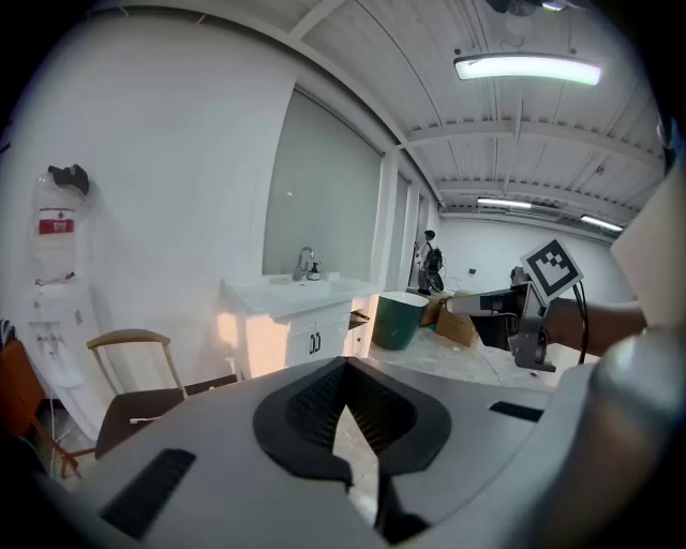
The camera's distance to the spot at pixel [455, 250] comes out to 4.6m.
The image puts the spot at pixel [370, 249] at a depth of 2.3m.
The spot at pixel [245, 332] appears at a camera distance of 0.6m.
The spot at pixel [340, 269] and the spot at pixel [370, 249] are 0.7m apart.
From the lens, the spot at pixel [340, 269] is about 1.8m away.
The spot at pixel [424, 291] lies at roughly 2.6m from the camera.
